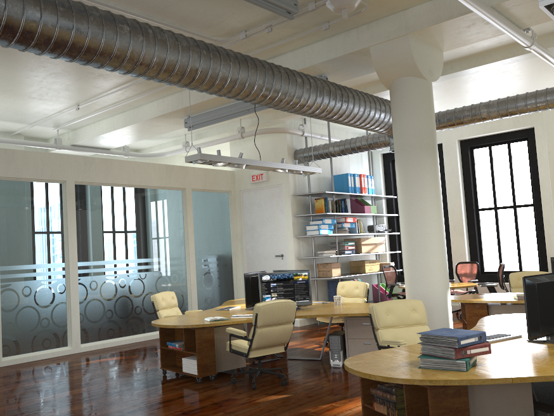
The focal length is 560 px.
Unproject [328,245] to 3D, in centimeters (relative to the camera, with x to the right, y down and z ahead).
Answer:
(114, 85, 1317)

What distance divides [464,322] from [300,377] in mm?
3628

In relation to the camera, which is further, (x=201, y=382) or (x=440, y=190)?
(x=440, y=190)

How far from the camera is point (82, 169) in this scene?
9813 millimetres

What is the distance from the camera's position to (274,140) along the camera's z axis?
1248 cm

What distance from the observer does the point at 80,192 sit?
9819 mm

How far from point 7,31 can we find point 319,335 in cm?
816

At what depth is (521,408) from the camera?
4.19m

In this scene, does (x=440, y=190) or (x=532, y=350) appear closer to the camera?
(x=532, y=350)

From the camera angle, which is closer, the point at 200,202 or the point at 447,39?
the point at 447,39

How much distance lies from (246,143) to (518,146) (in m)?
10.5

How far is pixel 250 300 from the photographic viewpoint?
8342mm

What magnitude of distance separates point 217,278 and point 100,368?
4693 mm

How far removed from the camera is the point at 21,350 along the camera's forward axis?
28.3ft

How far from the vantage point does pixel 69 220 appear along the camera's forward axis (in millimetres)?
9486

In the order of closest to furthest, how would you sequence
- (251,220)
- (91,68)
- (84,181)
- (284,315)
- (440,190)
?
(284,315), (440,190), (91,68), (84,181), (251,220)

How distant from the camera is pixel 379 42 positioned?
7.43 meters

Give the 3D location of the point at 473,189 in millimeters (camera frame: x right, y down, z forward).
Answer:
(4456, -420, 13964)

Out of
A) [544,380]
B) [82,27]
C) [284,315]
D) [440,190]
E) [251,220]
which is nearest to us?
[544,380]

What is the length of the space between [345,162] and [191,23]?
780cm

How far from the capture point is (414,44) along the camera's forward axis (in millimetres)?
7330

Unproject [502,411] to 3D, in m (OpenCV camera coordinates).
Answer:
(1.51, 1.39, 4.12)

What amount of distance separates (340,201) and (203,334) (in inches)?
258
